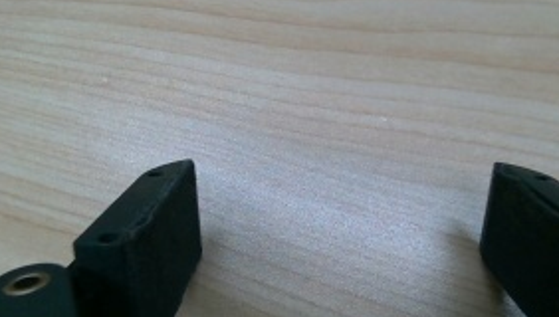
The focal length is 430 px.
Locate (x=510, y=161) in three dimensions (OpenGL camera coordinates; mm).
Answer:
(66, -1, -118)

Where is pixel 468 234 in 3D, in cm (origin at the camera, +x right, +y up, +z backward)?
(4.9, -2.0, -10.7)

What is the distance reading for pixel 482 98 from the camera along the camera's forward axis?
129mm

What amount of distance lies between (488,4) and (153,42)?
0.379 feet

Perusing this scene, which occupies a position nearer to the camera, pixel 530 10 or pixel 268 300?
pixel 268 300

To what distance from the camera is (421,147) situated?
121 mm

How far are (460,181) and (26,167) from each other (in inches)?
4.68

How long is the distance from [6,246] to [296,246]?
7.2 centimetres

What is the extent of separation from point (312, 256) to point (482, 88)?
0.076 meters

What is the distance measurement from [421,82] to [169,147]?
0.078 m

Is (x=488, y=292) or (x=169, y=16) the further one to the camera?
(x=169, y=16)

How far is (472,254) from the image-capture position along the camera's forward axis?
105mm

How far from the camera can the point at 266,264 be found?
0.345 feet

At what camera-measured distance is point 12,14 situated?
0.497ft

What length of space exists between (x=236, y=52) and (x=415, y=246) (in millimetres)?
81

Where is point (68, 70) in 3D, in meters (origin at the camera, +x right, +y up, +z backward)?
(-0.065, 0.027, -0.139)

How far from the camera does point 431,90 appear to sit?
0.429ft

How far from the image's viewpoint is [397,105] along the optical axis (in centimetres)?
12.8

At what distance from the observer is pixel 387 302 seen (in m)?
0.100

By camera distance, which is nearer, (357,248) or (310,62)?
(357,248)

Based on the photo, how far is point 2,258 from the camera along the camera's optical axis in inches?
4.27
